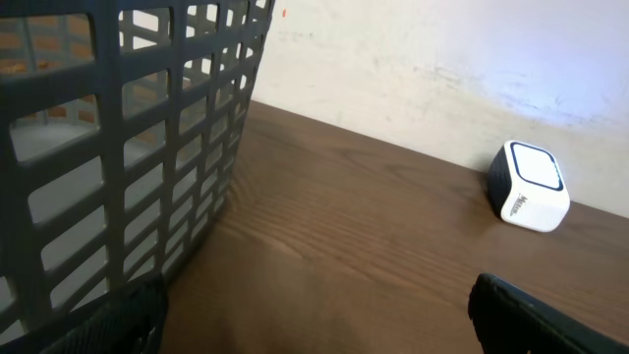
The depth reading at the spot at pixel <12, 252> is 9.2 centimeters.
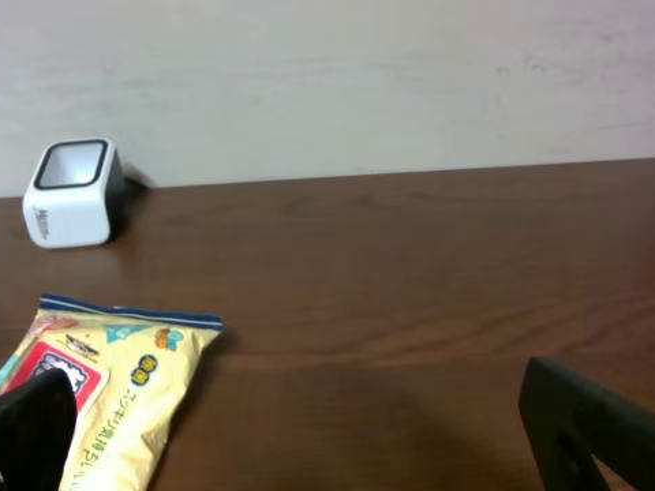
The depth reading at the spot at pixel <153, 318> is 29.1 centimeters.
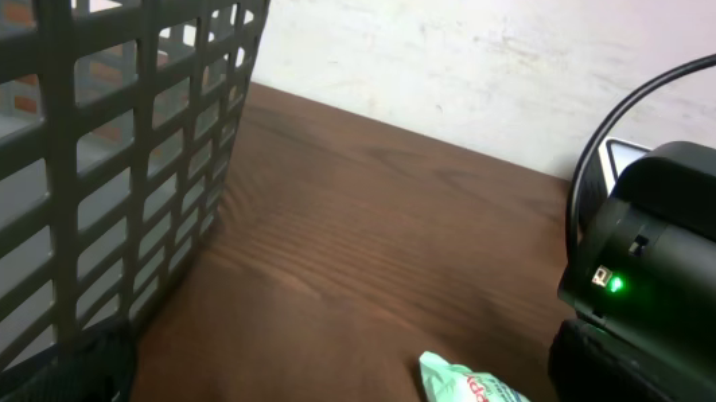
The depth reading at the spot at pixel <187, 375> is 25.1 centimeters.
